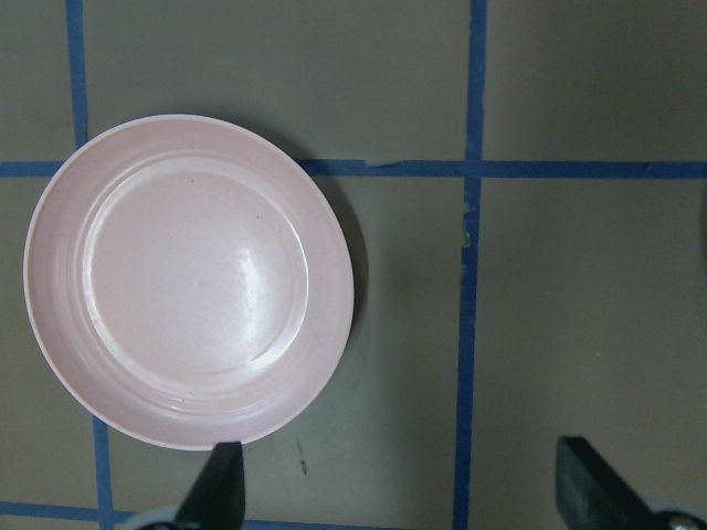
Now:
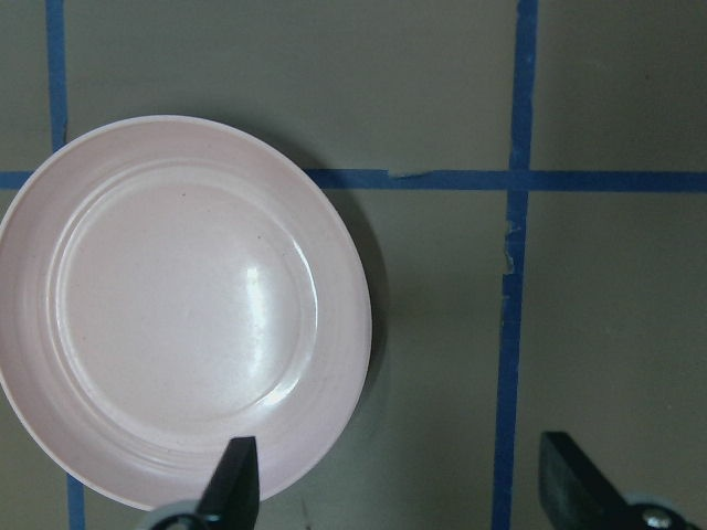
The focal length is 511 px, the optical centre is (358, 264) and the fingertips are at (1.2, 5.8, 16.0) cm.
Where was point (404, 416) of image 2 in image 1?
[382, 366]
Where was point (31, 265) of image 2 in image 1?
[61, 243]
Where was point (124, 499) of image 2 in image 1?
[146, 438]
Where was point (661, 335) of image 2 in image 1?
[590, 296]
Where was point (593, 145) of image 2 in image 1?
[534, 139]
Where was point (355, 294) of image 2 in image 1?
[339, 264]
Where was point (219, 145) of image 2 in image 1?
[222, 139]
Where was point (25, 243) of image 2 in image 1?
[56, 224]
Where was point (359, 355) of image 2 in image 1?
[343, 315]
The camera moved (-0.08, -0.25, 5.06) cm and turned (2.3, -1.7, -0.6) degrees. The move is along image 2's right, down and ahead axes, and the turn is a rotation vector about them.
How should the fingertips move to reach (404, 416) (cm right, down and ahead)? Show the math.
Match in image 1: (382, 366)
Lens distortion: small
Without the rotation = (382, 366) rotated by (-2.3, 1.7, 0.6) degrees = (396, 388)
Shift in y = 388 - 416 = -28 px
Pixels from centre = 388 - 264 = 124 px
Depth = (focal length × move down - pixels from centre × move ahead) / shift = (511 × (-0.25) - 124 × 5.06) / (-28) = (-127.75 - 627.44) / (-28) = -755.19 / (-28) = 27.0 cm
Right of the camera = (x - centre x) × depth / focal length = (404 - 358) × 27.0 / 511 = 2.4 cm
Down from the camera = (y - centre y) × depth / focal length = (416 - 264) × 27.0 / 511 = 8.0 cm
From the fingertips = (right, down, depth) - fingertips = (2.4, 8.0, 27.0) - (1.2, 5.8, 16.0) = (1.2, 2.2, 11.0) cm
If I closed now, would that point be between the fingertips? no
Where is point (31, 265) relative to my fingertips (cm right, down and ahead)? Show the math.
Match in image 1: (61, 243)
Lens distortion: small
Without the rotation = (61, 243) rotated by (-2.3, 1.7, 0.6) degrees = (81, 261)
Shift in x = 81 - 31 = 50 px
Pixels from centre = 81 - 358 = -277 px
Depth = (focal length × move right - pixels from centre × move ahead) / shift = (511 × (-0.08) - (-277) × 5.06) / 50 = (-40.88 - (-1401.62)) / 50 = 1360.74 / 50 = 27.2 cm
Right of the camera = (x - centre x) × depth / focal length = (31 - 358) × 27.2 / 511 = -17.4 cm
Down from the camera = (y - centre y) × depth / focal length = (265 - 264) × 27.2 / 511 = 0.1 cm
From the fingertips = (right, down, depth) - fingertips = (-17.4, 0.1, 27.2) - (1.2, 5.8, 16.0) = (-18.6, -5.7, 11.2) cm
If I closed now, would that point be between the fingertips? no
